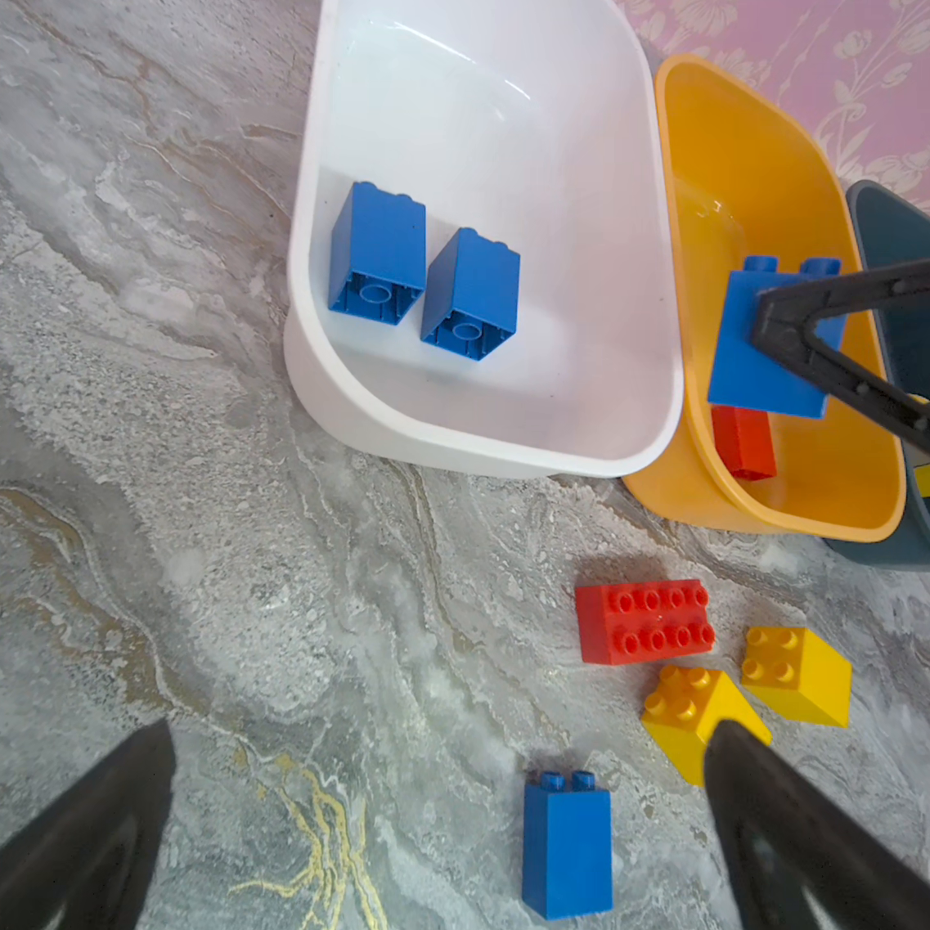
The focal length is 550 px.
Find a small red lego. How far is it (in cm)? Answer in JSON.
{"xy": [639, 622], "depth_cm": 24.9}
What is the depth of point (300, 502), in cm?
21.2
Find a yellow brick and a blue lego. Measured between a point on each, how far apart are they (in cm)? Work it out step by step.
Yellow brick: pixel (699, 697), depth ≈ 24.3 cm
Blue lego: pixel (568, 884), depth ≈ 20.6 cm
Difference in the image plane ≈ 8.3 cm
Depth difference = 24.3 − 20.6 = 3.7 cm
Straight-line distance = √(difference in the image plane² + depth difference²) = √(8.3² + 3.7²) = 9.1 cm
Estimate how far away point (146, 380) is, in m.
0.20
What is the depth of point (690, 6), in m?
0.42
